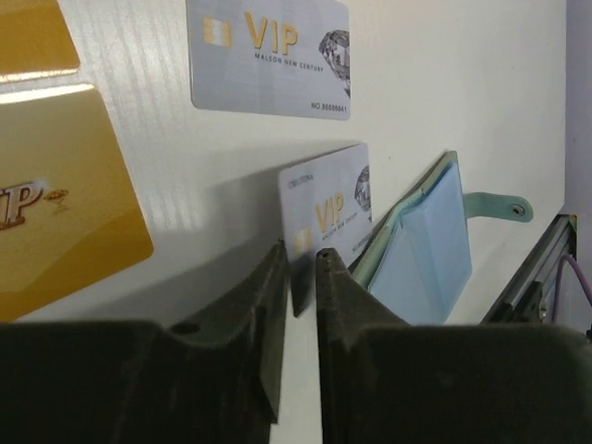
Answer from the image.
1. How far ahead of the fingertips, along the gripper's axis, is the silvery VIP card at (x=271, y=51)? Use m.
0.065 metres
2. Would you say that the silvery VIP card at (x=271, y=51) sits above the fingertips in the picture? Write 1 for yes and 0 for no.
1
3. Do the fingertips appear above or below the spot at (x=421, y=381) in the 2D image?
above
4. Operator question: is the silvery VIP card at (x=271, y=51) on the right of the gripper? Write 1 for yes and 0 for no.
0
